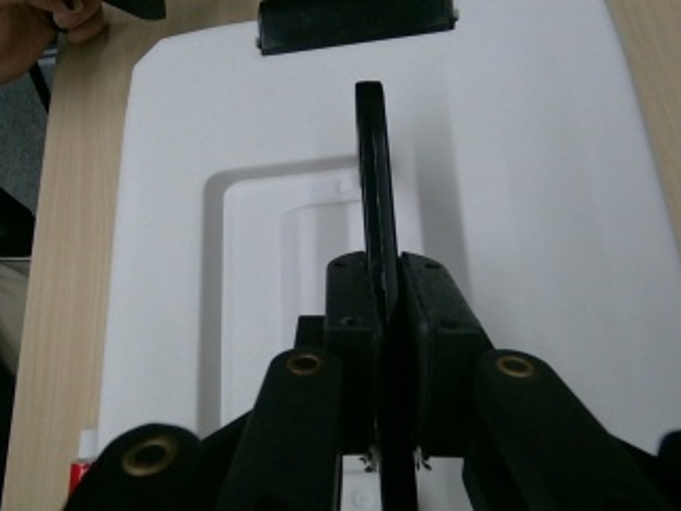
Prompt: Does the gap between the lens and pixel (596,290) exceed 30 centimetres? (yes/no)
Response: no

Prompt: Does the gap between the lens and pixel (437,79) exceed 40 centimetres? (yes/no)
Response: no

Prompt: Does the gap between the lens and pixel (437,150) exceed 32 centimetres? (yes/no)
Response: no

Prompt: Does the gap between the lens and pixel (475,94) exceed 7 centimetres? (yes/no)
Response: yes

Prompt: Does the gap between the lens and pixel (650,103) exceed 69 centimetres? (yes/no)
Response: no

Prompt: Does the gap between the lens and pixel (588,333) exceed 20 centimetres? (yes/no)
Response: no

